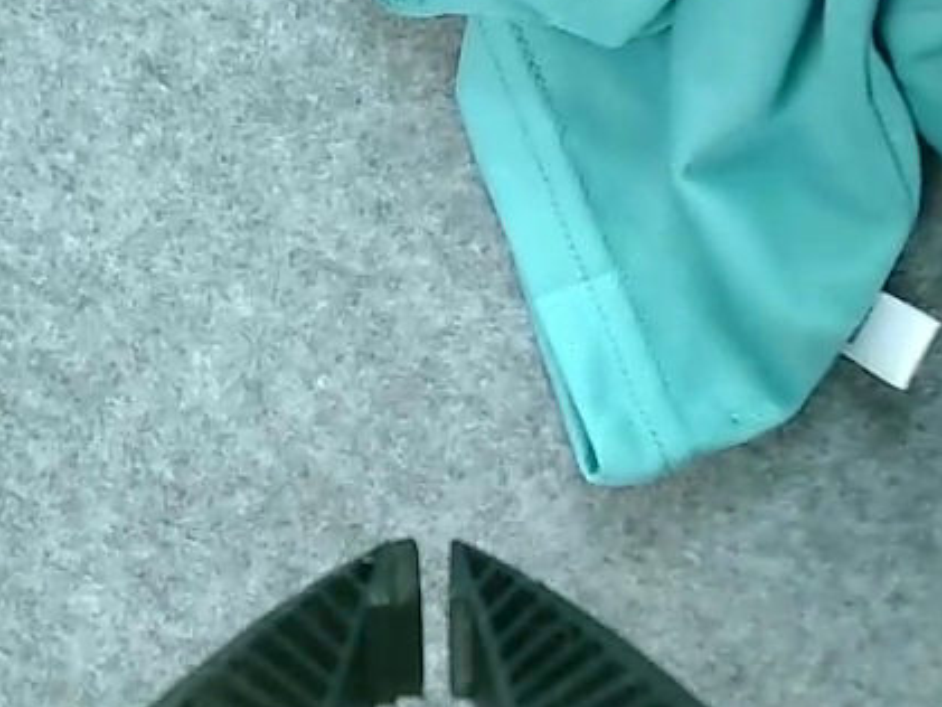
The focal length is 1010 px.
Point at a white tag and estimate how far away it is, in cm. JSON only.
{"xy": [896, 341], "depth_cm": 18.0}
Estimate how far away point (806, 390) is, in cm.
18.7
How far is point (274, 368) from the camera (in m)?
0.219
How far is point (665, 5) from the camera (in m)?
0.165
